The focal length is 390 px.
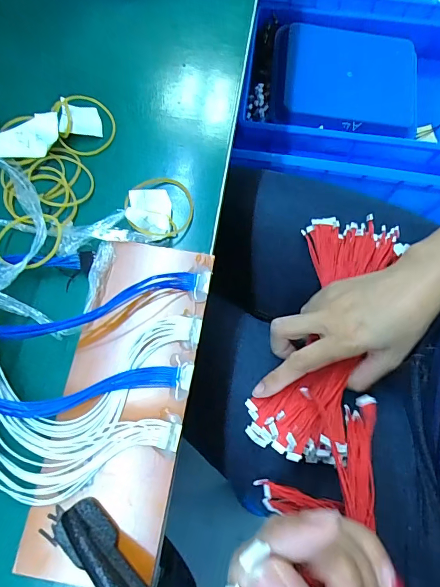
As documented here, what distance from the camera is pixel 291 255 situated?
1.354 ft

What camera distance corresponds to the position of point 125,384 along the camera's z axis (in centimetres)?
23.1

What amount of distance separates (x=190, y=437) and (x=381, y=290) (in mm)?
222

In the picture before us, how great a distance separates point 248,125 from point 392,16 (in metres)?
0.37

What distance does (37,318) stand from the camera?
0.25m

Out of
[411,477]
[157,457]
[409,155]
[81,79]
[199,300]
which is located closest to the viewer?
[157,457]

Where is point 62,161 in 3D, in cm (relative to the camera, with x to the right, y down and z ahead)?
(-11.6, -9.7, 28.7)

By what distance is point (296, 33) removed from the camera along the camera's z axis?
750mm

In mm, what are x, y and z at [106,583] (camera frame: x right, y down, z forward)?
(-52, 132, 178)

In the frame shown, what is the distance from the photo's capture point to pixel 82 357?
23.7cm

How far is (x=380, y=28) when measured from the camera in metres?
0.74

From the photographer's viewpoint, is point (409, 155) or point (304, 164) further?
point (409, 155)

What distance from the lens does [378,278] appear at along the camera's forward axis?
34.6 centimetres

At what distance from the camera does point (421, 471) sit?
327 millimetres

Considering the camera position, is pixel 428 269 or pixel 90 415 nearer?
pixel 90 415

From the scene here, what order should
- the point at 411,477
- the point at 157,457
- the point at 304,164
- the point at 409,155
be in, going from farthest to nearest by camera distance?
the point at 409,155, the point at 304,164, the point at 411,477, the point at 157,457

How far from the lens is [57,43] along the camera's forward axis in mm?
480

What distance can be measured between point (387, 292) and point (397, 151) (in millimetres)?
477

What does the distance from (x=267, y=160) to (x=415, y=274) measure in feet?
1.25

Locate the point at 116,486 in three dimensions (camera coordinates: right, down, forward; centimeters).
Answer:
(-5.8, 10.9, 21.9)

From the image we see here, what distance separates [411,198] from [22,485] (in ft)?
2.30

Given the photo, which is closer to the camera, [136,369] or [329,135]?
[136,369]

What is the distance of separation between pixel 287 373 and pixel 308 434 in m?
0.05
